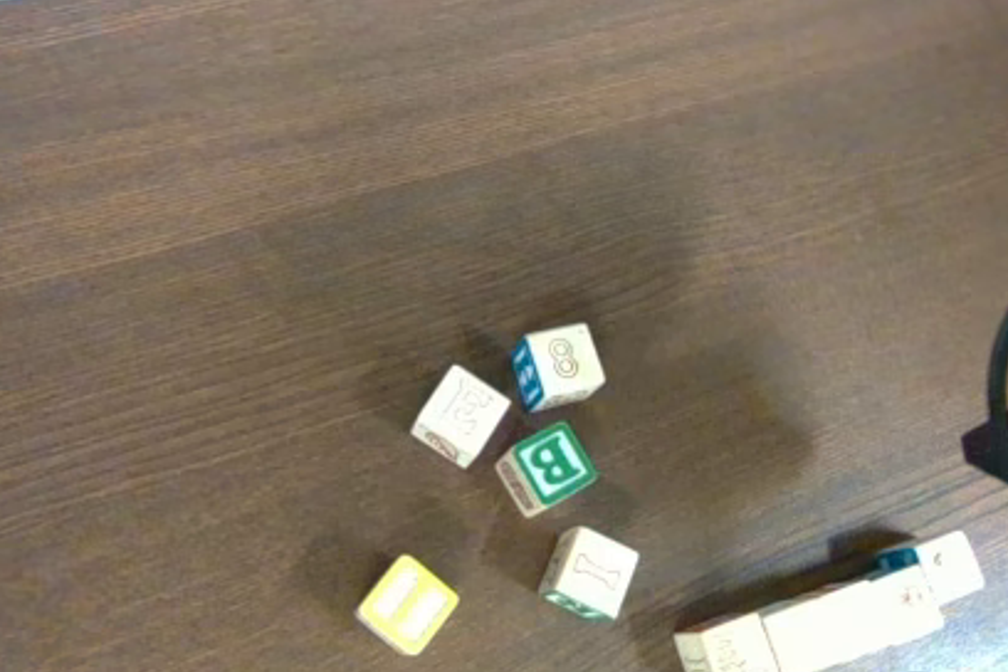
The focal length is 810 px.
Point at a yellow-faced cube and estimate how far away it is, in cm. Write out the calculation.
Location: (411, 601)
Edge pixels: (381, 639), (434, 573)
Span in the image = √((434 − 381)² + (639 − 573)²) = 85 px
True span ≈ 3.3 cm
Depth = focal length × true span ÷ span in the image = 810 × 3.3 ÷ 85 = 31.4 cm
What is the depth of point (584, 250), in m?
0.418
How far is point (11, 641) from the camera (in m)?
0.314
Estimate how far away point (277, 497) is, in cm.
35.1
